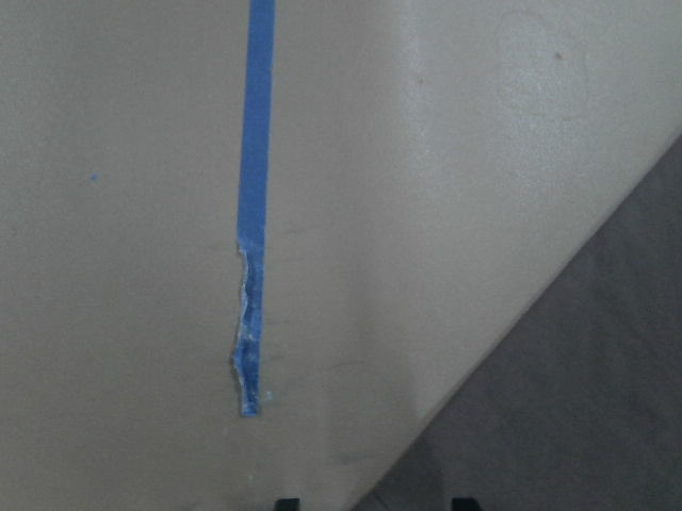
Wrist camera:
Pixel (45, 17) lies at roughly 19 cm from the camera.
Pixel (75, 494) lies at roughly 15 cm from the camera.
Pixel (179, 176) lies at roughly 18 cm from the camera.
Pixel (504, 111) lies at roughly 20 cm from the camera.
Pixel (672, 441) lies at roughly 18 cm from the camera.
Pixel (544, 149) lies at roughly 20 cm from the camera.
